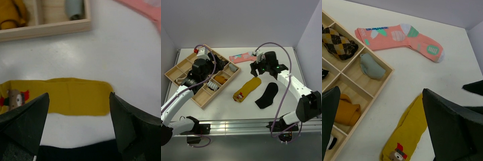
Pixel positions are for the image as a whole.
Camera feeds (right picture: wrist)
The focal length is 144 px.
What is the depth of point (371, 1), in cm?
53.7
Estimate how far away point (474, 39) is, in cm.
79.0
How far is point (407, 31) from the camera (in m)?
0.557
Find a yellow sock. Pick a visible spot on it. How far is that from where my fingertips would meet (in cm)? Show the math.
Where the fingertips would meet: at (380, 91), depth ≈ 14.9 cm
Yellow sock: at (410, 135), depth ≈ 42.1 cm
Ahead = object depth - fingertip depth = 42.1 - 14.9 = 27.2 cm
Right of the fingertips ≈ 7.7 cm
Down from the fingertips ≈ 16.4 cm
Distance = √(ahead² + right² + down²) = √(27.2² + 7.7² + 16.4²) = 32.7 cm
